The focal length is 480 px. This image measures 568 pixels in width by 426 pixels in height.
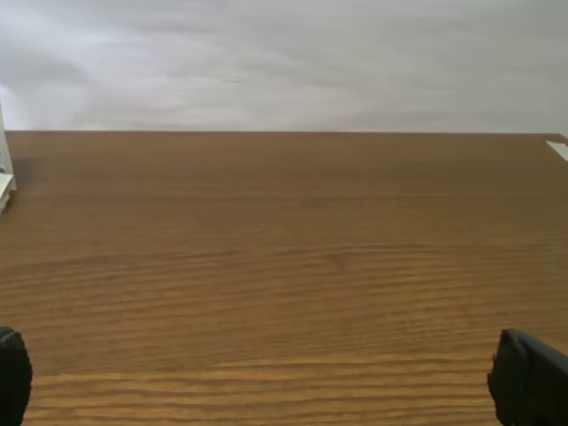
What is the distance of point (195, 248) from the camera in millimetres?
413

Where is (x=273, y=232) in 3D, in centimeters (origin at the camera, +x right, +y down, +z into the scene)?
(-1.1, 1.8, 44.5)

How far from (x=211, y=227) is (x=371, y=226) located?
0.155 meters

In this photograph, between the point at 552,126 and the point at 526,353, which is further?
the point at 552,126

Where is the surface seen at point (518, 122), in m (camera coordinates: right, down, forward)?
(0.339, -0.131, 0.706)

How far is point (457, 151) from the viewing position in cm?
64.4

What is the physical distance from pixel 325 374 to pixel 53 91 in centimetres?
46.5

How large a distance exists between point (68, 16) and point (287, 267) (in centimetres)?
37.8

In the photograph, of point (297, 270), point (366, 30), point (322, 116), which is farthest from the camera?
point (322, 116)

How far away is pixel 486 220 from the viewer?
50.0cm

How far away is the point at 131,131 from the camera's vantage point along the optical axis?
23.75 inches

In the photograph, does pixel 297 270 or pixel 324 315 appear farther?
pixel 297 270

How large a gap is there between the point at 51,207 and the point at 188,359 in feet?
0.756

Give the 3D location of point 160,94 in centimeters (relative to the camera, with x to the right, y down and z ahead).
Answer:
(-15.4, -14.7, 58.6)

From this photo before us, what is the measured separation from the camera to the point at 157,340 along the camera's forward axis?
322mm

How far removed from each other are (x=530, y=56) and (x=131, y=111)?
531 millimetres

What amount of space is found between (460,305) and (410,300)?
0.132 feet

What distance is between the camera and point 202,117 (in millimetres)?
613

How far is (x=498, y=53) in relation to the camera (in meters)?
0.639

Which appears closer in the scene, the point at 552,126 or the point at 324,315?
the point at 324,315

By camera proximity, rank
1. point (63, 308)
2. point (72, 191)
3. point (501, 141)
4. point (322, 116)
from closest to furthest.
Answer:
point (63, 308), point (72, 191), point (322, 116), point (501, 141)

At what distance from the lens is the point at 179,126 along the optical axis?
2.012ft

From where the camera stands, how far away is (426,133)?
68.4 cm
